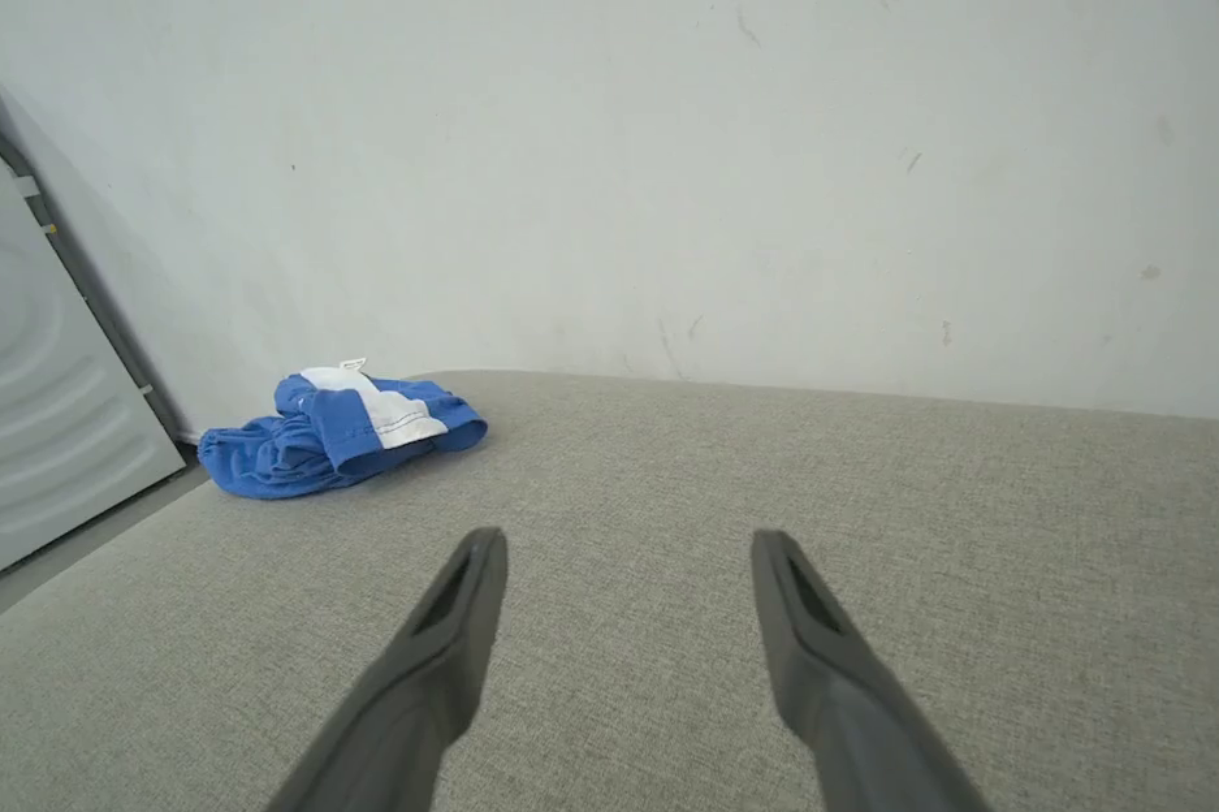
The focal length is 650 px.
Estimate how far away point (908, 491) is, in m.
0.30
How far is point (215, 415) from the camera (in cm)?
149.9
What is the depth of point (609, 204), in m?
0.61
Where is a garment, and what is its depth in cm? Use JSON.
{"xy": [355, 424], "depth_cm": 39.8}
